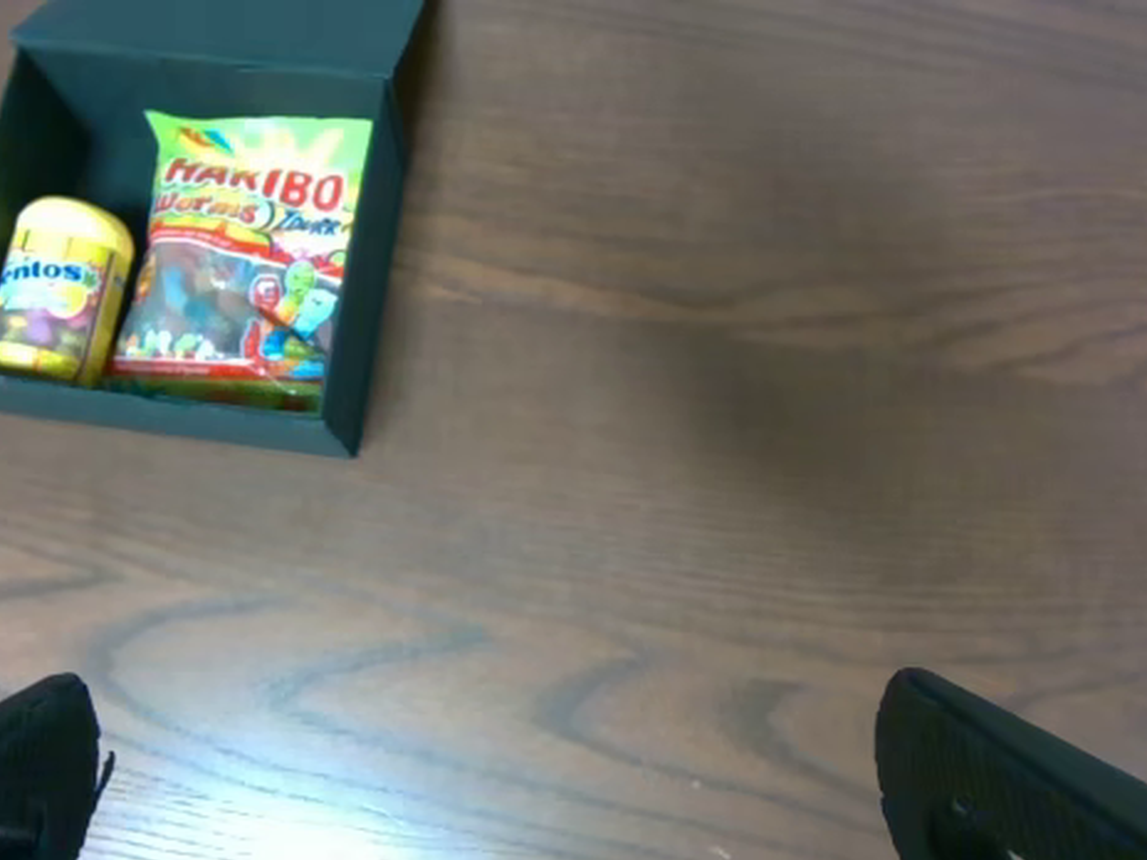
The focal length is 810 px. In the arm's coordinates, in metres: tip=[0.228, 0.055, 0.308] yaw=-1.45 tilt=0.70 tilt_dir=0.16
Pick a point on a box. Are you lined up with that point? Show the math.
Box: at (181, 58)
Where the gripper would land if lowered vertically: (495, 684)
Error right in the picture ≈ -0.158 m
Error up in the picture ≈ 0.301 m
Picture right, in the arm's axes = (cos(yaw), sin(yaw)) = (cos(-1.45), sin(-1.45)) = (0.121, -0.993)
Picture up, in the arm's axes = (-sin(yaw), cos(yaw)) = (0.993, 0.121)
Move = error right × picture right + error up × picture up = -0.158 × (0.121, -0.993) + 0.301 × (0.993, 0.121) = (0.280, 0.193) m
Goal = tip + move = (0.228, 0.055) + (0.280, 0.193) = (0.508, 0.248) m
Distance to move = √(0.280² + 0.193²) = 0.340 m
Lined up (within 0.02 m)? 0.340 ≥ 0.02, so no
